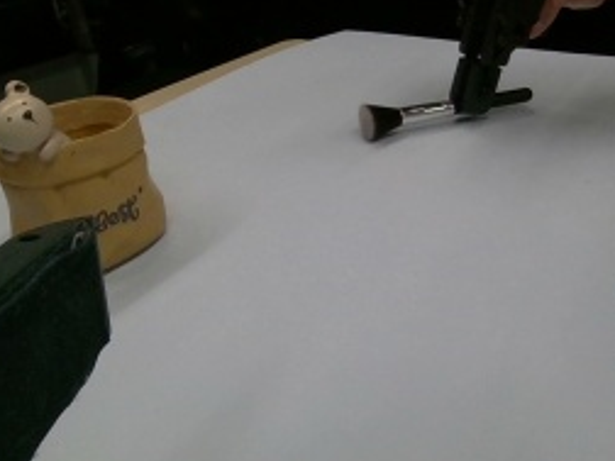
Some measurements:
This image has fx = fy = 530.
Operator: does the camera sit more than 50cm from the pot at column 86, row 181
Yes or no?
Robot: No
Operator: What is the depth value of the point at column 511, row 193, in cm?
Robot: 33.9cm
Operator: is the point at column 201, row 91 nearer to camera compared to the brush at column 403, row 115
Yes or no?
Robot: No
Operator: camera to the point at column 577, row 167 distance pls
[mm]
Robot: 360mm
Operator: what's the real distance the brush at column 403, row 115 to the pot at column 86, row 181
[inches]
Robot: 9.6in
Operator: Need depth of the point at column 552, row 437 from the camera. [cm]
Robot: 19.4cm
